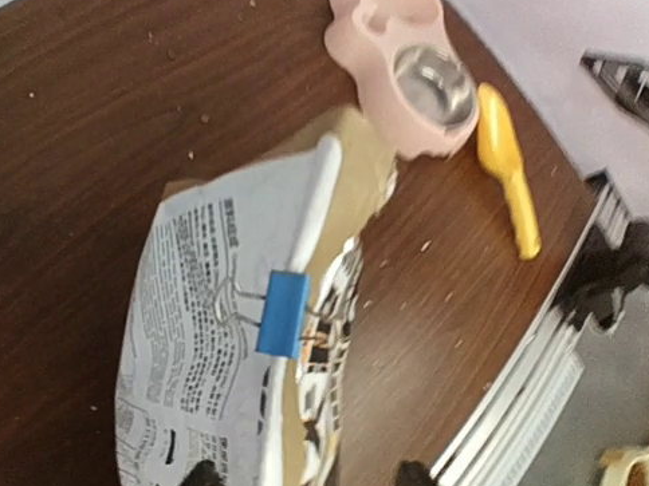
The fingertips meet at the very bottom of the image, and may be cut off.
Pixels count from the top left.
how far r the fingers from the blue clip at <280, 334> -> about 4.8 cm
